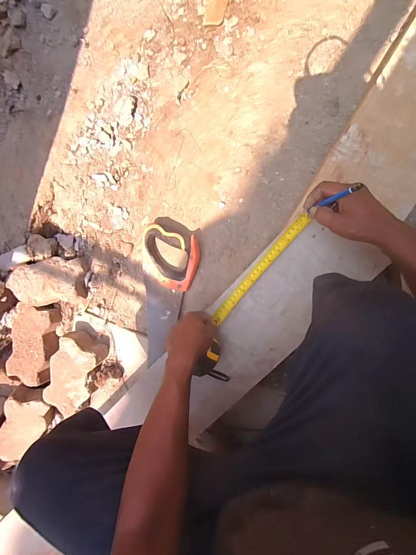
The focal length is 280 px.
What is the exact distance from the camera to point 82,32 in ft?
2.09

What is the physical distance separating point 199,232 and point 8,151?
0.51 m

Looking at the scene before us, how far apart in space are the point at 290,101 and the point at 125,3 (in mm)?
423

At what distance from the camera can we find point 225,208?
609 millimetres

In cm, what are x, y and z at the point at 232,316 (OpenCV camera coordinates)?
(5.0, 8.0, 55.5)

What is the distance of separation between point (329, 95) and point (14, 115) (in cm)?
71.0

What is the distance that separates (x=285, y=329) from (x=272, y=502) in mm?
292

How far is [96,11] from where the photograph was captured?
628 mm

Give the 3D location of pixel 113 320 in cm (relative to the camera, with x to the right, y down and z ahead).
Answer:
(-24.1, 11.1, 71.2)

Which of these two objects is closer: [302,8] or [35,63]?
[302,8]

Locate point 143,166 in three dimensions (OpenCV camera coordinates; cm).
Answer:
(-15.0, -25.7, 65.5)

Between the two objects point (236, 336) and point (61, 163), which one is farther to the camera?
point (61, 163)

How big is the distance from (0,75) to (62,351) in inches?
26.01

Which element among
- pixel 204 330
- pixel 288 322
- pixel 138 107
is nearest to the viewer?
pixel 204 330

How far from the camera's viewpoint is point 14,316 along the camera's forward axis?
74.8 centimetres

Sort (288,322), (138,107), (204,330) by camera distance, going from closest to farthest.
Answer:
(204,330) → (288,322) → (138,107)

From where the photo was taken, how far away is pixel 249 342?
55.8 cm

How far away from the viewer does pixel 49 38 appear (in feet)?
2.12

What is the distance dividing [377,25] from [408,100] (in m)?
0.19

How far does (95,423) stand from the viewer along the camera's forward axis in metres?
0.49

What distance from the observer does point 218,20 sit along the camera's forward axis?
1.935 feet

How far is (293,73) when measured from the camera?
56.9 centimetres

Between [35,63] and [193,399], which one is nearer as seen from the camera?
[193,399]
